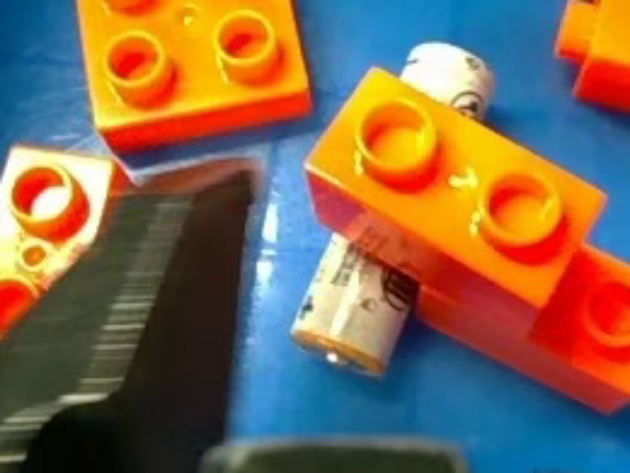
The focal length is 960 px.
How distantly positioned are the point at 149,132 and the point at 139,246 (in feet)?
0.212

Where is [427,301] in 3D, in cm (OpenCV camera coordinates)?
(1.5, 0.9, 12.6)

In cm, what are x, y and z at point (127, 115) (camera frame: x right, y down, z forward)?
(-2.6, -1.7, 13.6)

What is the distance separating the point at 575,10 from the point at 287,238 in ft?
0.180

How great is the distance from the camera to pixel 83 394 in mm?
65

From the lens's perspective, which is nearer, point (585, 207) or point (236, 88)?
point (585, 207)

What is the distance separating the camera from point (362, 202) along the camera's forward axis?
11.0cm

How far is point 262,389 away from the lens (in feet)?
0.446

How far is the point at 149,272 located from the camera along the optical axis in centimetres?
7.4

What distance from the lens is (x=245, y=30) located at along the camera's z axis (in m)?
0.140

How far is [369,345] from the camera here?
0.413 ft

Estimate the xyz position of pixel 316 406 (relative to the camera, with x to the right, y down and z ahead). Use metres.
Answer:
(0.001, 0.023, 0.135)

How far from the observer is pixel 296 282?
140 mm

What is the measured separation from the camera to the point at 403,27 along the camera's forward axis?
0.153 metres

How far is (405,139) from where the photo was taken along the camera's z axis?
11.2cm

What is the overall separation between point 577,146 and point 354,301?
0.046 metres

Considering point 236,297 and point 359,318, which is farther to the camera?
point 359,318

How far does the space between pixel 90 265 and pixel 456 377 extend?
0.072 metres

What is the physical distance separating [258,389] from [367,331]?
0.064 ft
